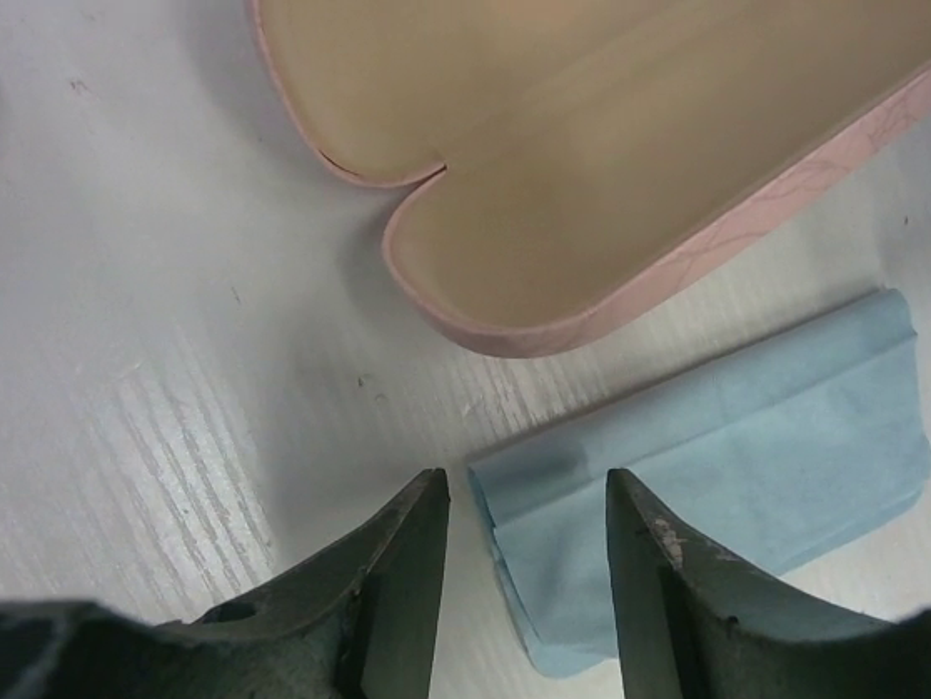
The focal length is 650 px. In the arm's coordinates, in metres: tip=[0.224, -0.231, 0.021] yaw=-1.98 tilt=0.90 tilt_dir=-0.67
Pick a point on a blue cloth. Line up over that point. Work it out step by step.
Blue cloth: at (785, 446)
Where the gripper would land: (515, 478)
Error right in the picture ≈ 0.081 m
Error up in the picture ≈ 0.005 m
Picture right, in the arm's axes = (cos(yaw), sin(yaw)) = (cos(-1.98), sin(-1.98)) = (-0.398, -0.917)
Picture up, in the arm's axes = (-sin(yaw), cos(yaw)) = (0.917, -0.398)
Move = error right × picture right + error up × picture up = 0.081 × (-0.398, -0.917) + 0.005 × (0.917, -0.398) = (-0.028, -0.076) m
Target = tip + move = (0.224, -0.231) + (-0.028, -0.076) = (0.196, -0.307) m
Distance to move = √((-0.028)² + (-0.076)²) = 0.081 m
Already lined up (within 0.02 m)? 0.081 ≥ 0.02, so no
